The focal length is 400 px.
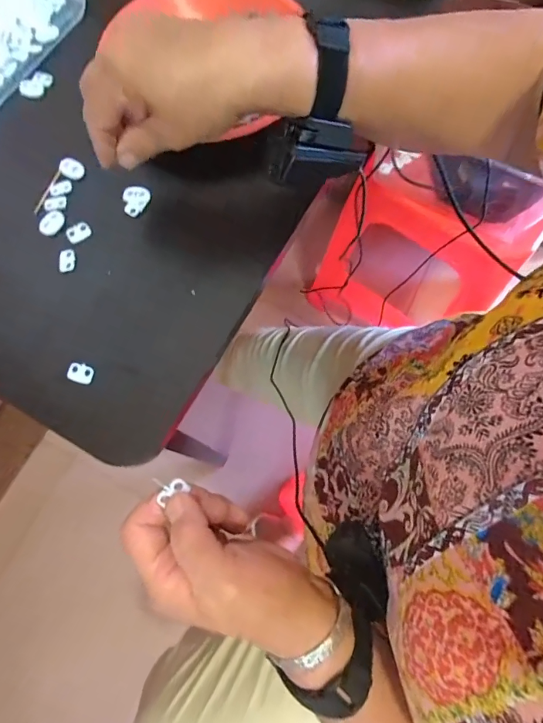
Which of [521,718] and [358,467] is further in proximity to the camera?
[358,467]

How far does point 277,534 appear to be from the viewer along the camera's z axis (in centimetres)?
91.2

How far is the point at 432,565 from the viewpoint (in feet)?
0.679

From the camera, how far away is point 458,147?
0.308 meters

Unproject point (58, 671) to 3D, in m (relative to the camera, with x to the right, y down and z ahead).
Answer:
(-0.460, 0.669, 0.873)

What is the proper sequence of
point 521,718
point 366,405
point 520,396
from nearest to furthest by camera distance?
point 521,718, point 520,396, point 366,405

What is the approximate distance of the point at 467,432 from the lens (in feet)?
0.705

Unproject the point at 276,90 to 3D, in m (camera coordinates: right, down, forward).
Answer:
(0.003, -0.169, 0.252)

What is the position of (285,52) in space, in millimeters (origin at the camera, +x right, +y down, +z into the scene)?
(8, -185, 242)

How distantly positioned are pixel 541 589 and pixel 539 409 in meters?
0.077

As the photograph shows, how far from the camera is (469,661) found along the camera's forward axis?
17.7 cm

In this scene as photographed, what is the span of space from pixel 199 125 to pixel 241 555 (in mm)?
259

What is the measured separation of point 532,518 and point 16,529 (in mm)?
1046

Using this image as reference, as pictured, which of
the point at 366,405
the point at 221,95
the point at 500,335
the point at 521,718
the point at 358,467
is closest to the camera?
the point at 521,718

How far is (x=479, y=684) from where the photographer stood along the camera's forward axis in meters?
0.173

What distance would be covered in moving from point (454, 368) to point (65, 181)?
346mm

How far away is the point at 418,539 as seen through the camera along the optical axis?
0.225 metres

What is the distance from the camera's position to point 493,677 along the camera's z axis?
0.169 metres

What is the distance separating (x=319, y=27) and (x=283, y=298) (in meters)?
0.848

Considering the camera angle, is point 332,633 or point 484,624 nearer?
point 484,624

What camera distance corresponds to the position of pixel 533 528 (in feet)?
0.579

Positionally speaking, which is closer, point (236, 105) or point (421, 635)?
point (421, 635)

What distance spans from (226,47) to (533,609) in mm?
326
